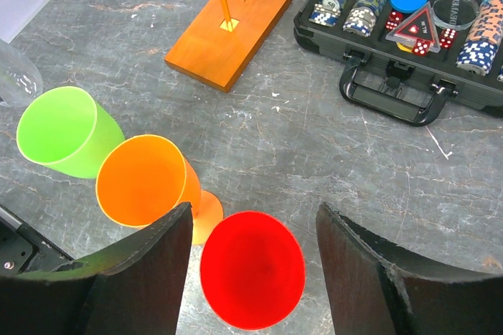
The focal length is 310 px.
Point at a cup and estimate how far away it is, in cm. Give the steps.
Pixel: (251, 262)
Opposite edges: (200, 270), (304, 270)
Apparent size = 304 - 200 = 104 px
Real size ≈ 8.0 cm
Depth = focal length · real size / apparent size = 310 · 8.0 / 104 = 23.8 cm
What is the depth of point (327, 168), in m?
0.42
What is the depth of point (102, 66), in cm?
53.0
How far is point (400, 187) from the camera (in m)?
0.40
